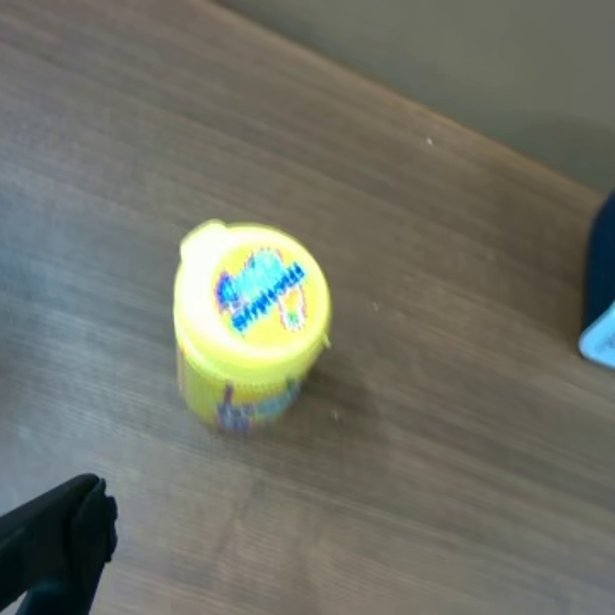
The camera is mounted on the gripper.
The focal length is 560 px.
Relative to the jaws, the side-to-side position of the can is 0.047 metres left.
The forward distance from the fingertips along the tool axis to the can is 0.100 metres.
